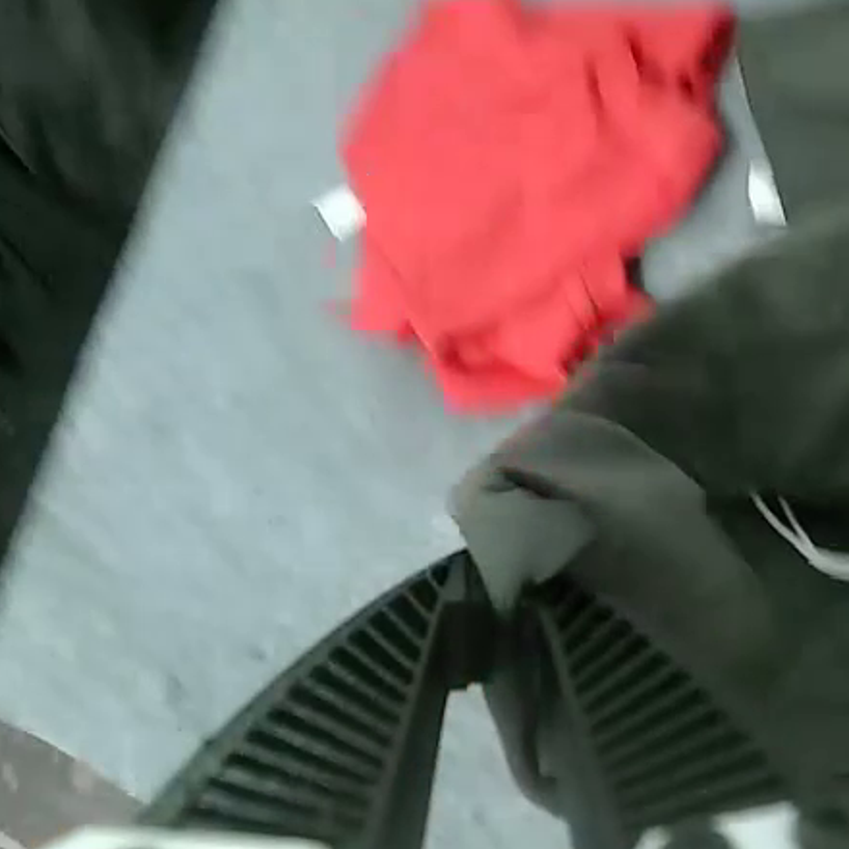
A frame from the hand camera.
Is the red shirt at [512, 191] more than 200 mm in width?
No.
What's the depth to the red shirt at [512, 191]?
334 mm.
